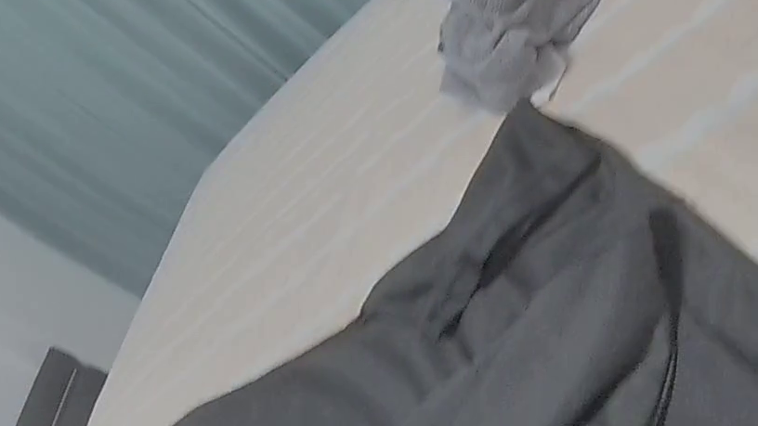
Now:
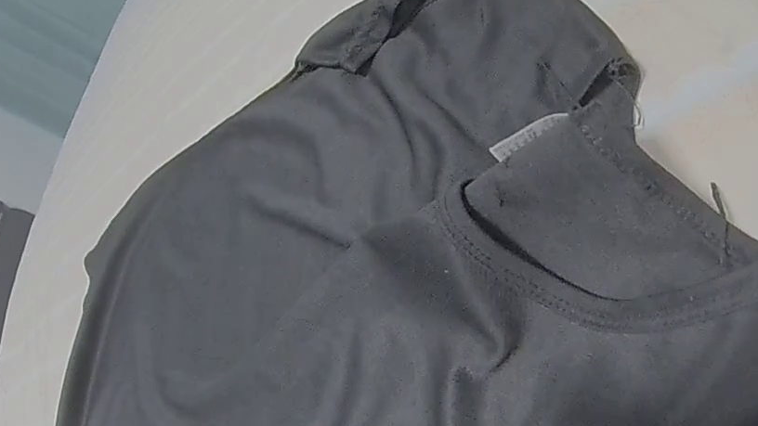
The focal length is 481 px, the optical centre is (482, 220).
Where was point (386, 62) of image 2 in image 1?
[476, 323]
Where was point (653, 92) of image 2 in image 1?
out of view
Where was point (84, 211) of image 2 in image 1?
[139, 413]
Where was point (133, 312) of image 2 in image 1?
out of view
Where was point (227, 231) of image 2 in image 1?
out of view
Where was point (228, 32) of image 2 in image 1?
[289, 241]
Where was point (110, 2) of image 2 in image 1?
[185, 173]
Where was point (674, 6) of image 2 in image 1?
out of view
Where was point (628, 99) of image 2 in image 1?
out of view
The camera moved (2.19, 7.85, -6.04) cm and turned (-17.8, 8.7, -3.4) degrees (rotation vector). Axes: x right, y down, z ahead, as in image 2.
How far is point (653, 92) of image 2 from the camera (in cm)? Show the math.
Same point in image 1: out of view, so can't triangulate
Depth ≈ 19.5 cm
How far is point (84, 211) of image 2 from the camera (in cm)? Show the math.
Same point in image 1: (139, 413)
Lens distortion: too large to triangulate
Depth ≈ 57.2 cm
